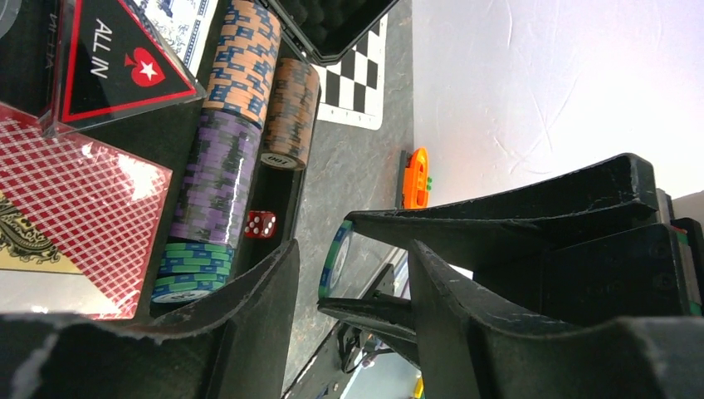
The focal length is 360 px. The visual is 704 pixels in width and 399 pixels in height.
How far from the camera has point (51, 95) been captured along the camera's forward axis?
11.3 cm

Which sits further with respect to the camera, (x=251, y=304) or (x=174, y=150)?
(x=174, y=150)

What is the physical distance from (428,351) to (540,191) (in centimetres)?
8.1

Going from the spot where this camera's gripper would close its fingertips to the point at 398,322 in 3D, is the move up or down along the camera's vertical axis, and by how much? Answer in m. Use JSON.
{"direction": "down", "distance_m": 0.029}

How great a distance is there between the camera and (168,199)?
166 millimetres

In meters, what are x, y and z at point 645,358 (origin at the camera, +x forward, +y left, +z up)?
(0.031, -0.025, -0.014)

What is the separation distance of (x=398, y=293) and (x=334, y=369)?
24.3 centimetres

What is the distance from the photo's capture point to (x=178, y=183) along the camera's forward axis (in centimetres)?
17.2

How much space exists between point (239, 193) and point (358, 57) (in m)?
0.33

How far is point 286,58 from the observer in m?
0.24

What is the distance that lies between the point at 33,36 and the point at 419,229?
0.507ft

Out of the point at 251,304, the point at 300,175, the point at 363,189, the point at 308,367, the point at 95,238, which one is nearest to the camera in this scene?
the point at 251,304

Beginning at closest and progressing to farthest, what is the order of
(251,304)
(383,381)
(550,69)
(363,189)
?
(251,304) → (363,189) → (550,69) → (383,381)

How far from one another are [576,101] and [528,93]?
0.253ft

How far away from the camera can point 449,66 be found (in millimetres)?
662

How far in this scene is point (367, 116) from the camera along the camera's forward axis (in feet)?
1.65

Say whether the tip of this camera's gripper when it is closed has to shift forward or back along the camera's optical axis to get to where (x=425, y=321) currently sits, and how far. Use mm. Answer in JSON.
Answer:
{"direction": "back", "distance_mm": 42}

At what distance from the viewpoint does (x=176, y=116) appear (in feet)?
0.56

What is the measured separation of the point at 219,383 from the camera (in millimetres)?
61

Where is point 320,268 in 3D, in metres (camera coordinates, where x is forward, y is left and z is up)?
(0.434, 0.044, -0.082)

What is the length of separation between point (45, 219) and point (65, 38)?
0.06 meters

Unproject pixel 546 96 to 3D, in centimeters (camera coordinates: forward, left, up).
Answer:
(61.5, -32.6, 17.9)

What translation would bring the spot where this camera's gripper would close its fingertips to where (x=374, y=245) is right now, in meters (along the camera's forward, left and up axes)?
(0.436, -0.030, -0.054)

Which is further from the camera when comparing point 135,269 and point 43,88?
point 135,269

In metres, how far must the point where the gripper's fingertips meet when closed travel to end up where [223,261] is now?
0.07

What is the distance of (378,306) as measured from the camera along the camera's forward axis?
5.82 inches
